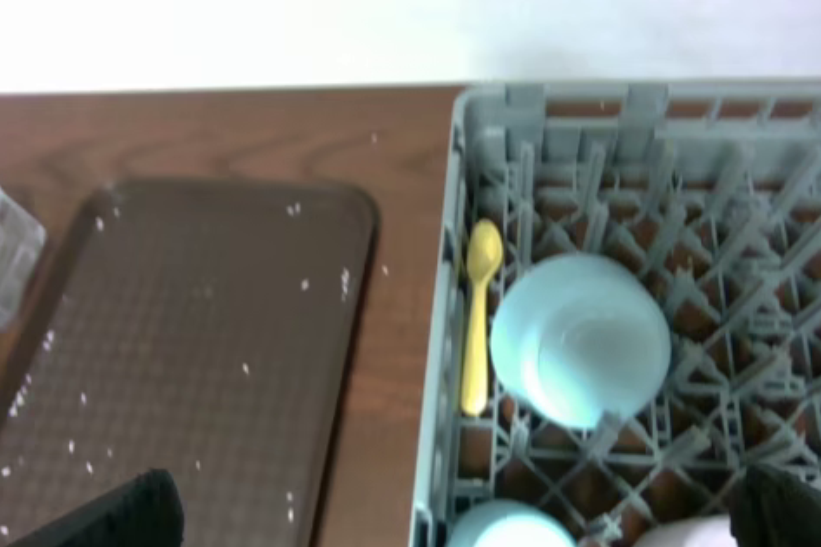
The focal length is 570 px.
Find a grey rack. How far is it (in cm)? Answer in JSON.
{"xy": [625, 120], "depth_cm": 45.5}
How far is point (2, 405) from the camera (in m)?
0.475
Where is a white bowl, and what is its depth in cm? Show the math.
Pixel: (580, 339)
Opposite edges: (507, 290), (659, 392)
Size in pixels = √((659 − 507)² + (392 − 290)²) = 183 px
True size ≈ 11.4 cm
Depth = focal length × true size ÷ size in pixels = 570 × 11.4 ÷ 183 = 35.5 cm
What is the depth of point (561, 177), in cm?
51.0
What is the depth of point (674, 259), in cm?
46.1
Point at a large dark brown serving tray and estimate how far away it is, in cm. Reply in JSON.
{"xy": [157, 382], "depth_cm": 47.1}
